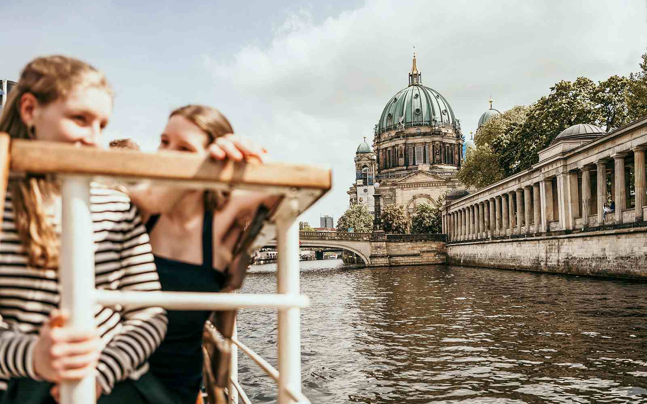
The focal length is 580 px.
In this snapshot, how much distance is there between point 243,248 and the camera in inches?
77.8

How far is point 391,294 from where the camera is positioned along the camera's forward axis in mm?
23344

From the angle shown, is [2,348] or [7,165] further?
[2,348]

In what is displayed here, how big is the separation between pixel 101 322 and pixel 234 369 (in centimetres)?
164

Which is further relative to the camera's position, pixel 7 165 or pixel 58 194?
pixel 58 194

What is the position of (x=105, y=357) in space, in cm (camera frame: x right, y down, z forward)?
(-60, 43, 160)

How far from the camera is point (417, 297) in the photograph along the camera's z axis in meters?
21.3

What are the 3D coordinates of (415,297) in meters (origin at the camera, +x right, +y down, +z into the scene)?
(3.39, 3.53, 21.42)

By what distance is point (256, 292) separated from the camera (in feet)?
86.0

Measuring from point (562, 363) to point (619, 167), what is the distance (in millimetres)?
18958

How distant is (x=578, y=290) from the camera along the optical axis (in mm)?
19266

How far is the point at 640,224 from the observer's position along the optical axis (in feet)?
72.5

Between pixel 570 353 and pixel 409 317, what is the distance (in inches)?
240

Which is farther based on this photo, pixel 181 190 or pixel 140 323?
pixel 181 190

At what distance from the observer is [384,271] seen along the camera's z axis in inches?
1870

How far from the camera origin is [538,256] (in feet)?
105

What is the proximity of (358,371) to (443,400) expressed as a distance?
7.86 ft

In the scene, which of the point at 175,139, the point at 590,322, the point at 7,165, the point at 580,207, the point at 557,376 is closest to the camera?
the point at 7,165

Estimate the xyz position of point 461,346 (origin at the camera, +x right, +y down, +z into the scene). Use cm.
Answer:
(271, 284, 1138)

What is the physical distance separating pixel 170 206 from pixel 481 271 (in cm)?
3715

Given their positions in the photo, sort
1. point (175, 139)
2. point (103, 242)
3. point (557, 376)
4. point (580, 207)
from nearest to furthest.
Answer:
point (103, 242) < point (175, 139) < point (557, 376) < point (580, 207)

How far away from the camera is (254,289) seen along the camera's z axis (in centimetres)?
2970

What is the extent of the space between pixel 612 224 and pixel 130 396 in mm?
26117
